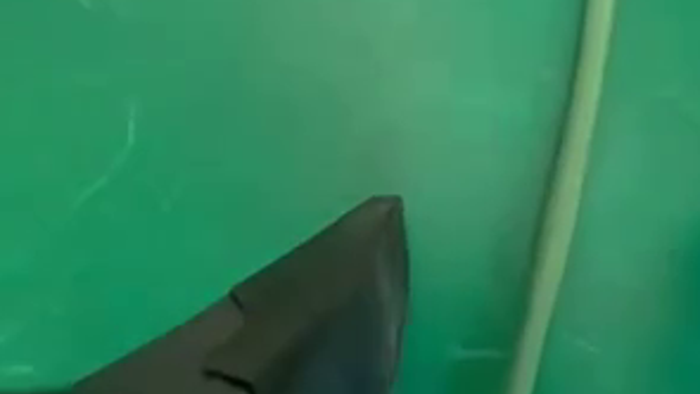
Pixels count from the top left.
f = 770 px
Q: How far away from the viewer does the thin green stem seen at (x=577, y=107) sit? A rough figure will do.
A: ~0.10 metres.
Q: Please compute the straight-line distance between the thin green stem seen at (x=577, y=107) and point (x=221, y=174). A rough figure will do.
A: ~0.05 metres.
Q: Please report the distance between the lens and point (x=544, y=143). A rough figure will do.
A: ~0.10 metres.
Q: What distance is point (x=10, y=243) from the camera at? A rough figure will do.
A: ~0.11 metres.
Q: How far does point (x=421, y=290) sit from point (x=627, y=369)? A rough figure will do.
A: ~0.03 metres.
